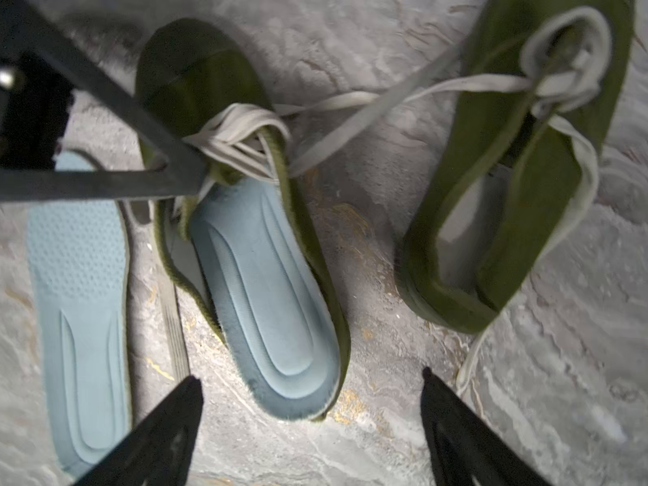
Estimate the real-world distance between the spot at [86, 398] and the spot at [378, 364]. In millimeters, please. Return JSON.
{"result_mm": 236}

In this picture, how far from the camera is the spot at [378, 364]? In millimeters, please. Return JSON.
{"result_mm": 220}

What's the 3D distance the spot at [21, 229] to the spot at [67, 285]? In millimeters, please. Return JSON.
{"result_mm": 59}

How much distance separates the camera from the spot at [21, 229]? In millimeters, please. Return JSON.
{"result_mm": 214}

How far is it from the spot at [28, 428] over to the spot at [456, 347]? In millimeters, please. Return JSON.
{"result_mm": 353}

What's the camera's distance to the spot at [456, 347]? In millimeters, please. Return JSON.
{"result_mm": 221}

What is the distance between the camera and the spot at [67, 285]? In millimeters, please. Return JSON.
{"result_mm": 213}

